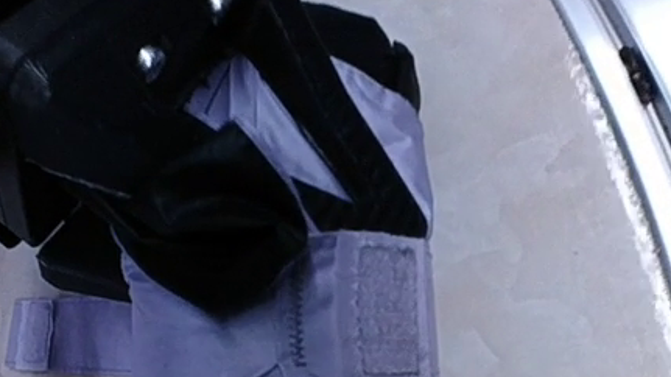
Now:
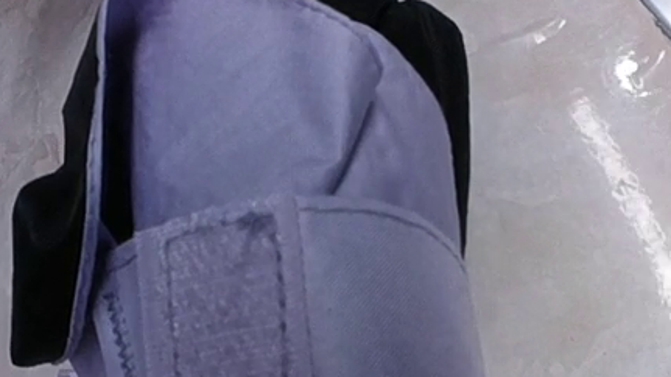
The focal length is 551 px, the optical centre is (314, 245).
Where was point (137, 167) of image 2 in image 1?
moved
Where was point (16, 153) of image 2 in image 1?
hidden
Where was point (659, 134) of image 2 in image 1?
[499, 27]
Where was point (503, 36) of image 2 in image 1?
out of view
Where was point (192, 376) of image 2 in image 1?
moved
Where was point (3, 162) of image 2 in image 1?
hidden
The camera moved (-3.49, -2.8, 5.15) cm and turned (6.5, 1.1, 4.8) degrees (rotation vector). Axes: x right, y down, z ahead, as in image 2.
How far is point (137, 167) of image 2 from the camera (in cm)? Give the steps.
In image 1: it moved, so can't triangulate
Estimated depth ≈ 7.3 cm
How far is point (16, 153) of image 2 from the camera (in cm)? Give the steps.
In image 1: hidden, so can't triangulate
Estimated depth ≈ 22.4 cm
